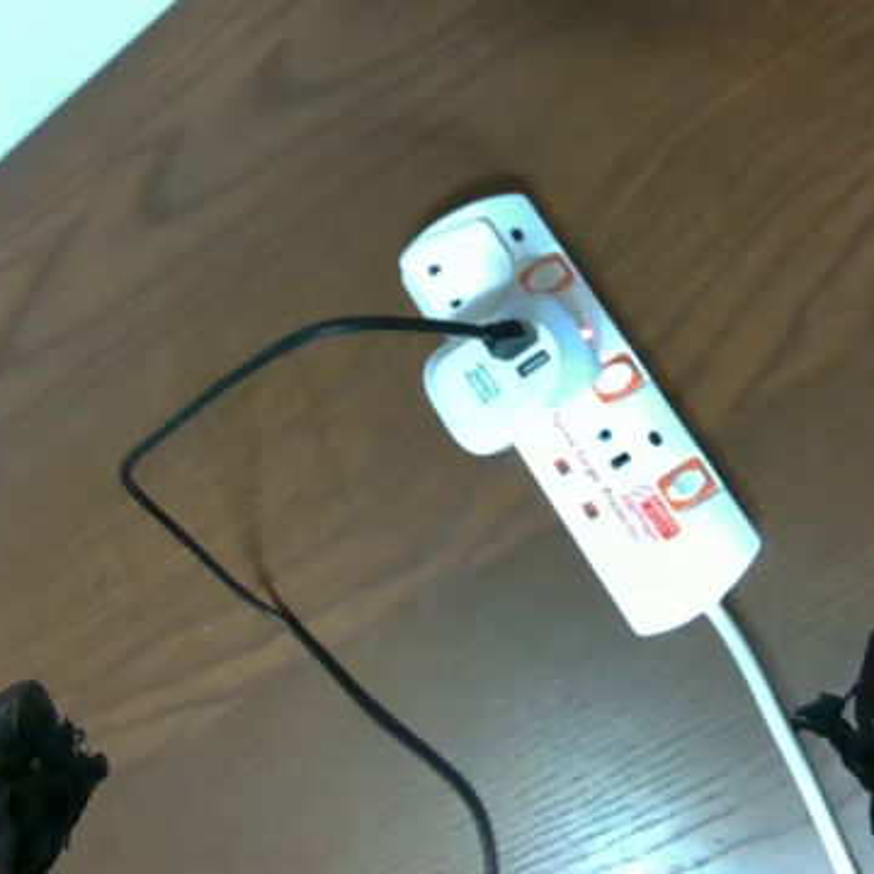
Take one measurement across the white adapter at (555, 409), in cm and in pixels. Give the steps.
Actual span ≈ 20.6 cm
Edge pixels: (430, 228), (698, 616)
Apparent span = sqrt((698 - 430)^2 + (616 - 228)^2) = 472 px
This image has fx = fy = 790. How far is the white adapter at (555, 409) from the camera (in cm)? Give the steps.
Depth = focal length * actual span / apparent span = 790 * 20.6 / 472 = 34.5 cm
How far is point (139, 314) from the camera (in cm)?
44.3
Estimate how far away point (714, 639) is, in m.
0.350
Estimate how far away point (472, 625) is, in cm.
38.3
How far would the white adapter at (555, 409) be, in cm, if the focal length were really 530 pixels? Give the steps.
Depth = focal length * actual span / apparent span = 530 * 20.6 / 472 = 23.1 cm
